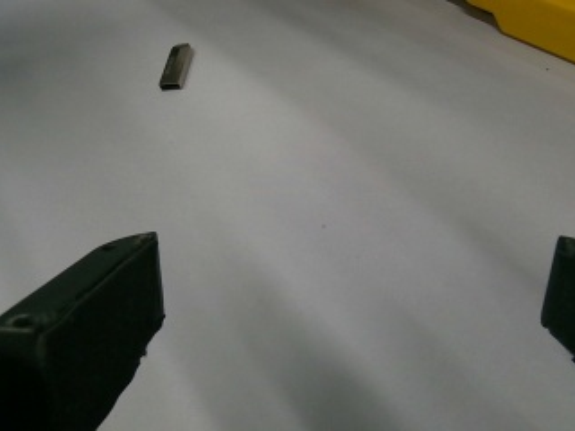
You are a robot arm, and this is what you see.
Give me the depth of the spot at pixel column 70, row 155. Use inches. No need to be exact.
8 inches
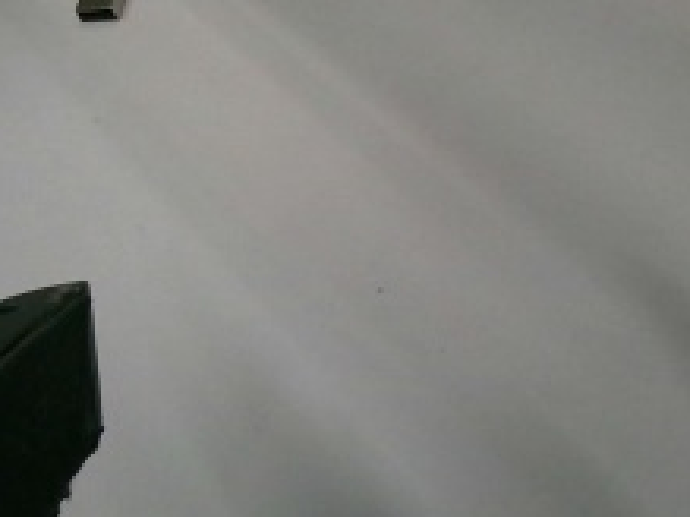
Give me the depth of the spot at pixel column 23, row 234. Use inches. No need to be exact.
7 inches
